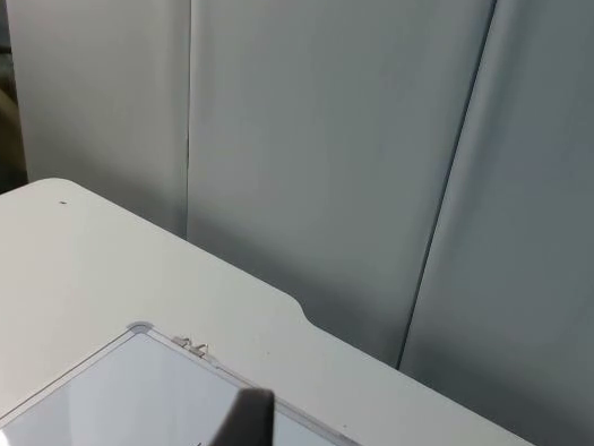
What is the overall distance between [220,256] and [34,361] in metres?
0.359

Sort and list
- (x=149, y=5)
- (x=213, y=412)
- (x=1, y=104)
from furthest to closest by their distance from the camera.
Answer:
(x=1, y=104), (x=149, y=5), (x=213, y=412)

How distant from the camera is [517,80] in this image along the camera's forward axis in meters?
0.667

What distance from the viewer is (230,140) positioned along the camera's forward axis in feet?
3.108

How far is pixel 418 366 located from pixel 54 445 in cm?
45.1

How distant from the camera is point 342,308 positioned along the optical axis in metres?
0.932

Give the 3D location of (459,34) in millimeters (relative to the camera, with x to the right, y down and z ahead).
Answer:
(158, -183, 685)

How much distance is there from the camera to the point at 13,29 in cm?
115.0

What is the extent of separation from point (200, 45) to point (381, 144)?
0.948 feet

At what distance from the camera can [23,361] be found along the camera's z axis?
75.8 centimetres

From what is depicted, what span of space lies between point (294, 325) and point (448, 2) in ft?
1.380

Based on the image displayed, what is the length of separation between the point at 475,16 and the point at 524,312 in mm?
319

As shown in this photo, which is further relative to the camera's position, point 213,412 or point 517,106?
point 213,412

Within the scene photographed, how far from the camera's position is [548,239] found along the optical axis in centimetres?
71.2

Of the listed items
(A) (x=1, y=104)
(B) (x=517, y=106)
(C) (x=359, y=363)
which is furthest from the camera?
(A) (x=1, y=104)

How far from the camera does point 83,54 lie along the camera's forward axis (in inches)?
41.93

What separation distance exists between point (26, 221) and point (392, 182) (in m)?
0.539

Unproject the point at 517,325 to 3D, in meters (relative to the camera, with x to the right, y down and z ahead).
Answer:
(0.247, 0.115, 0.774)

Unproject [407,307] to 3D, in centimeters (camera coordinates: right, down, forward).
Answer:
(13.9, 10.6, 86.0)

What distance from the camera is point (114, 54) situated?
102.3 cm

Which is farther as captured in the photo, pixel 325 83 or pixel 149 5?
pixel 149 5

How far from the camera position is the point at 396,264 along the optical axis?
2.770ft

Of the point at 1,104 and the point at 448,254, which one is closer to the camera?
the point at 448,254
